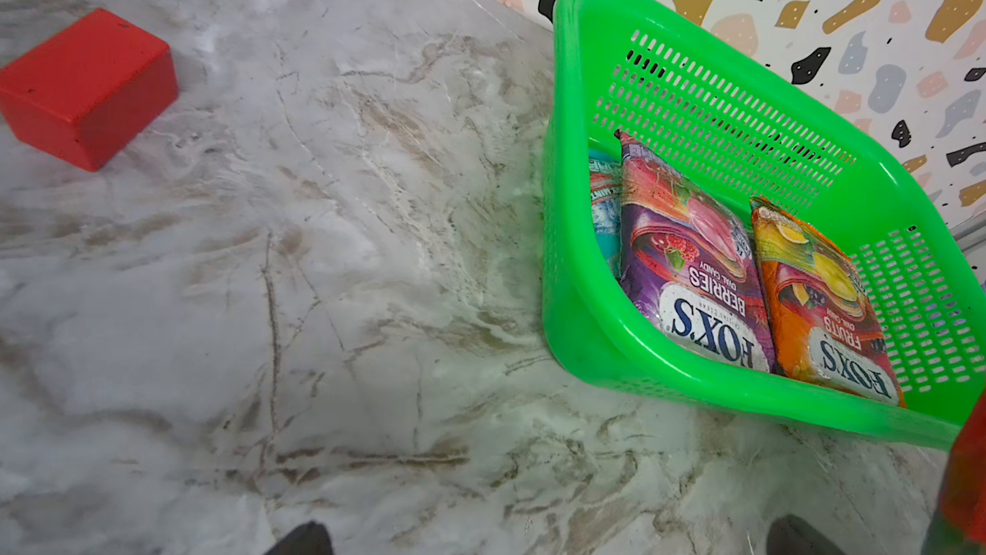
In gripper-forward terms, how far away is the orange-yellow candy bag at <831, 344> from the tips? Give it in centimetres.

About 18.4 cm, forward only.

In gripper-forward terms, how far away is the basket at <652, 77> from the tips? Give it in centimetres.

About 29.0 cm, forward only.

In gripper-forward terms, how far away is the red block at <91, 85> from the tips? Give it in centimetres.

About 13.1 cm, forward only.

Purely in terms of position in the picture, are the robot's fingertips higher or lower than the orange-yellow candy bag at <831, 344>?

In the picture, the robot's fingertips appear lower than the orange-yellow candy bag at <831, 344>.

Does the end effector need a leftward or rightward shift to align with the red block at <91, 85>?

Confirmed: left.

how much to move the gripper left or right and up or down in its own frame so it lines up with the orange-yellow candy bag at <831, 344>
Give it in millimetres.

Go 184 mm to the right and 76 mm down.

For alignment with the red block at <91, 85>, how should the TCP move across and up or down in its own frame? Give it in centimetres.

To center the red block at <91, 85> on the tool axis, the gripper moves 18.1 cm to the left and 7.5 cm up.

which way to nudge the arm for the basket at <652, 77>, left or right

Right, judging by the image.

